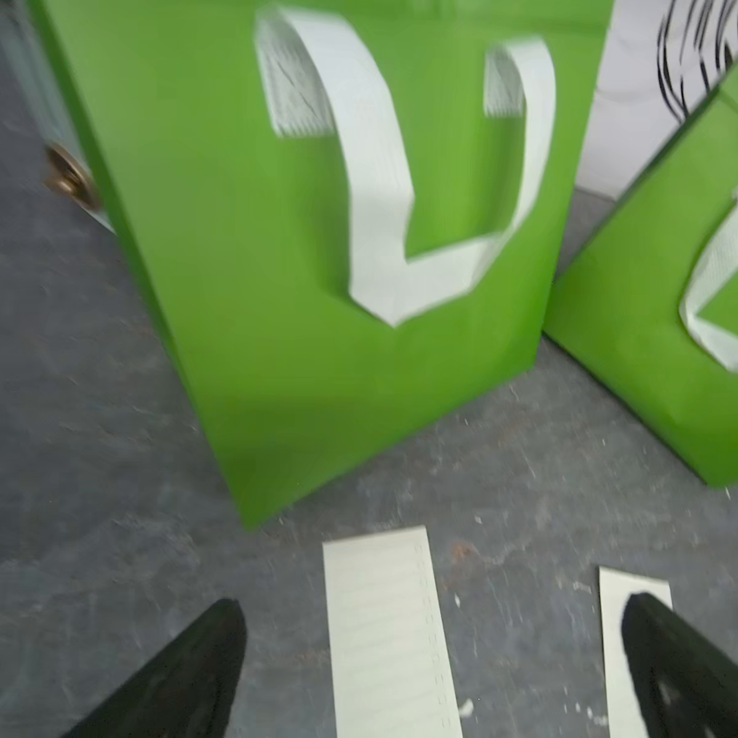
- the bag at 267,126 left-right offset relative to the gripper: 5.2 centimeters left.
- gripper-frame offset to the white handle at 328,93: 2.9 centimeters left, 10.2 centimeters up, 7.8 centimeters forward.
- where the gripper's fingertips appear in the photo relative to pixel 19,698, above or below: Above.
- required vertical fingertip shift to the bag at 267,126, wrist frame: 9.4 centimeters up.
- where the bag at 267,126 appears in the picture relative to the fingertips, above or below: Above.
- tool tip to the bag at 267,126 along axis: 9.0 centimeters.
